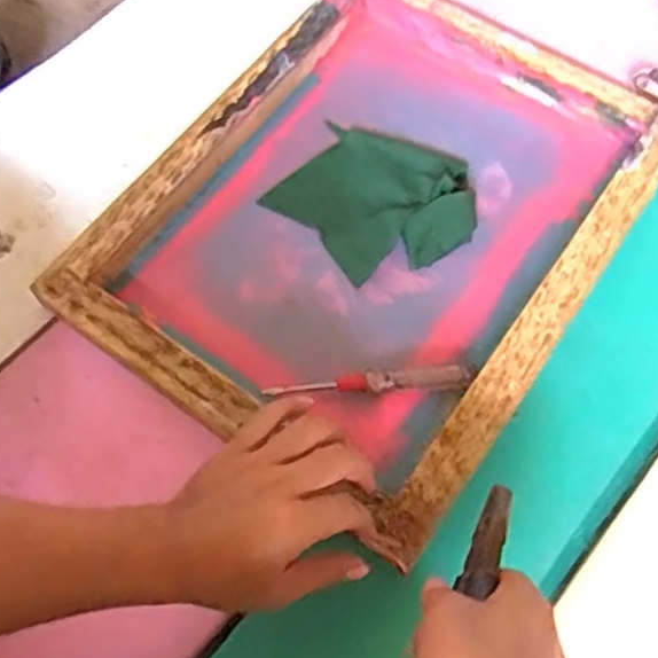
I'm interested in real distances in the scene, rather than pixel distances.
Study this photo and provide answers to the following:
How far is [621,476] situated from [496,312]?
0.520 feet

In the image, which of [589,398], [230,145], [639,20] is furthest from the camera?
[639,20]

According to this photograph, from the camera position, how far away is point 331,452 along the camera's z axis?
47.5 cm

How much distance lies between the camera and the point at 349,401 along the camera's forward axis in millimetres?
588

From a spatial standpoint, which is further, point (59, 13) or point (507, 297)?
point (59, 13)

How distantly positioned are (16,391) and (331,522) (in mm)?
286

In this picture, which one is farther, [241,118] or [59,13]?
[59,13]

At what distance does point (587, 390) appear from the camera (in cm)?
59.6

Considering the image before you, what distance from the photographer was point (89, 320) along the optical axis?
1.935 ft

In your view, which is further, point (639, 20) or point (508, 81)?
point (639, 20)

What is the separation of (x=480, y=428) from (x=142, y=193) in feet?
1.134

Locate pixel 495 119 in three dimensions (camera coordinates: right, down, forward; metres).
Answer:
(0.155, -0.194, 0.690)

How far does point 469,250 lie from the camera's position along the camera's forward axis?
2.100ft

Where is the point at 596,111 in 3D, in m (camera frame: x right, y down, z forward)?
(0.240, -0.195, 0.666)

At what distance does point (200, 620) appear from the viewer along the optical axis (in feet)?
1.708

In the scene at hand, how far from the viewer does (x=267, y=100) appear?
2.281 feet

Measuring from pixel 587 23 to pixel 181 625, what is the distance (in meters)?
0.698

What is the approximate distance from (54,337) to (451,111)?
40.8cm

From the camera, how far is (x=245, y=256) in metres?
0.638

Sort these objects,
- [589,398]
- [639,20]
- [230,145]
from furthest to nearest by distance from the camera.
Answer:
[639,20]
[230,145]
[589,398]

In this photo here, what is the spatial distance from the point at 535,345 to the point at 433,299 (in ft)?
0.329

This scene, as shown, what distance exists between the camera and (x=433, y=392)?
0.589m

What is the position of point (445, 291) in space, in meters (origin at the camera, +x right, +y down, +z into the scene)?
(0.100, -0.032, 0.637)
